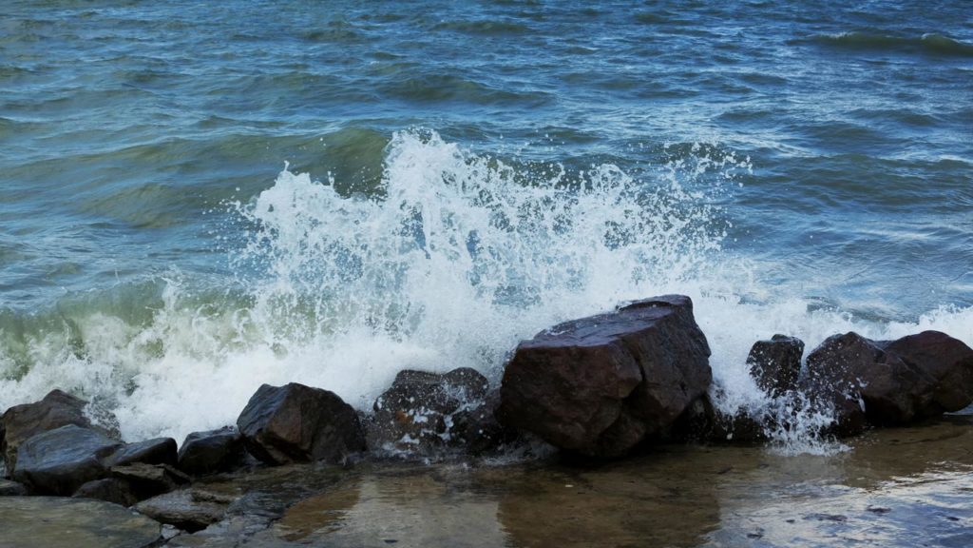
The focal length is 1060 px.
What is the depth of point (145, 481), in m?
5.000
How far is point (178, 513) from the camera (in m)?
4.484
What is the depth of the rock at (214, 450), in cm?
529.7
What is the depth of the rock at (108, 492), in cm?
490.6
